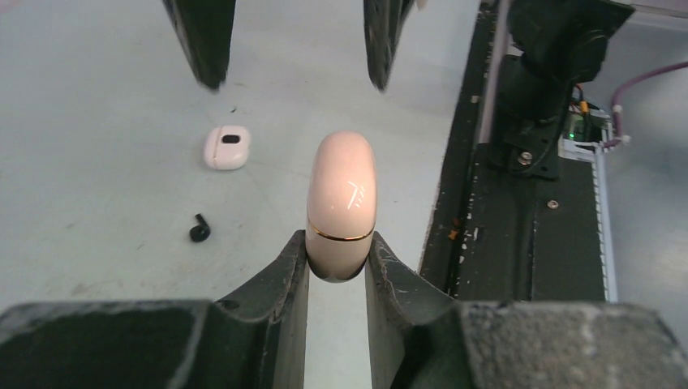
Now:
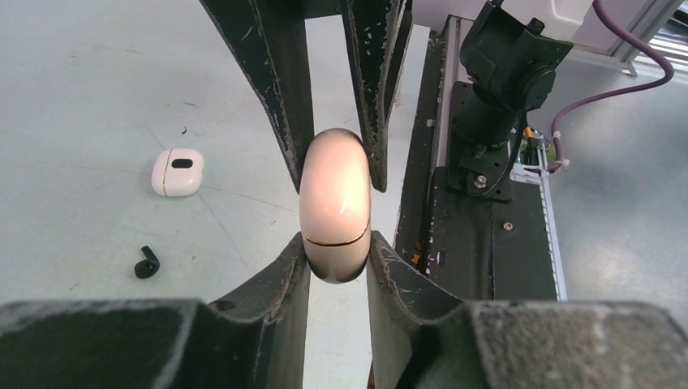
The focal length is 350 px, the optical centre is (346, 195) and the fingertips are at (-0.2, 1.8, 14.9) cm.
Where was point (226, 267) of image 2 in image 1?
[269, 235]
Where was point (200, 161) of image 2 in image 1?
[247, 137]
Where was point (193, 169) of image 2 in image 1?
[241, 145]
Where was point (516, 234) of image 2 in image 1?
[561, 213]
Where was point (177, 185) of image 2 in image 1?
[226, 159]
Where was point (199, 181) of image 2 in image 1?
[246, 155]
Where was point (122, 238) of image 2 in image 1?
[179, 206]
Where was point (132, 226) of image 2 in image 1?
[187, 196]
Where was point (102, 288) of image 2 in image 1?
[163, 249]
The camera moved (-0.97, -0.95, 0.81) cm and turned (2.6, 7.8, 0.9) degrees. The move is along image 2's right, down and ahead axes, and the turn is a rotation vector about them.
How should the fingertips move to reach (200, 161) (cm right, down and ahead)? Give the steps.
Match in image 1: (247, 137)
Lens distortion: small
Corrected for the turn = (247, 137) rotated by (-2.6, -7.8, -0.9) degrees = (193, 153)
Parallax in y = 153 - 161 = -8 px, too small to triangulate
Depth by eye ≈ 34.1 cm
Right of the camera = (x - centre x) × depth / focal length = (200 - 346) × 34.1 / 350 = -14.2 cm
Down from the camera = (y - centre y) × depth / focal length = (161 - 195) × 34.1 / 350 = -3.3 cm
Offset = (right, down, depth) - fingertips = (-14.2, -3.3, 34.1) - (-0.2, 1.8, 14.9) = (-14.0, -5.1, 19.2) cm
Would the fingertips close on that exact spot? no
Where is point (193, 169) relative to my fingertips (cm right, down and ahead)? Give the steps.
Match in image 1: (241, 145)
Lens distortion: small
Corrected for the turn = (241, 145) rotated by (-2.6, -7.8, -0.9) degrees = (187, 161)
Parallax in y = 161 - 169 = -8 px, too small to triangulate
Depth by eye ≈ 33.1 cm
Right of the camera = (x - centre x) × depth / focal length = (193 - 346) × 33.1 / 350 = -14.5 cm
Down from the camera = (y - centre y) × depth / focal length = (169 - 195) × 33.1 / 350 = -2.5 cm
Offset = (right, down, depth) - fingertips = (-14.5, -2.5, 33.1) - (-0.2, 1.8, 14.9) = (-14.3, -4.3, 18.2) cm
Would the fingertips close on that exact spot? no
